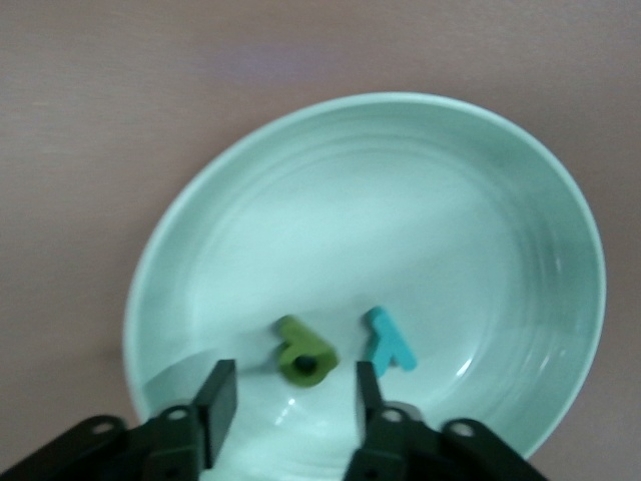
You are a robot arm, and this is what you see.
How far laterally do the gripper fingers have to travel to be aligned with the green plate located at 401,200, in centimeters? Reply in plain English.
The lateral offset of the green plate located at 401,200 from the gripper fingertips is 4 cm right.

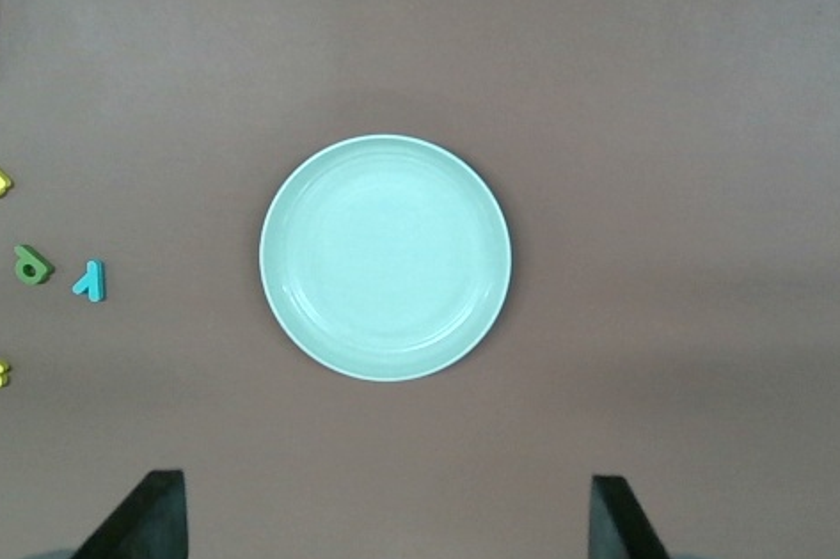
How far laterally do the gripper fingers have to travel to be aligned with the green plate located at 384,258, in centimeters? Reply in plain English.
The lateral offset of the green plate located at 384,258 from the gripper fingertips is 3 cm left.

